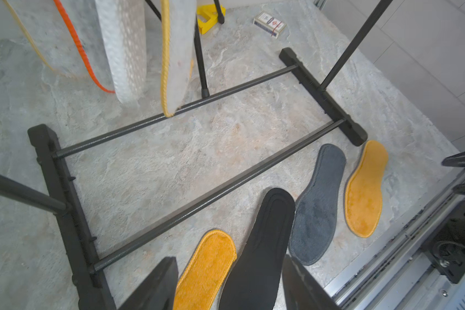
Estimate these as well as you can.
Teleop check — nudging the hand 15 centimeters forward, would it still be short of the fuzzy mustard insole @ (363, 185)?
Yes.
Is the fuzzy mustard insole @ (363, 185) leftward or rightward of the gripper?
Right.
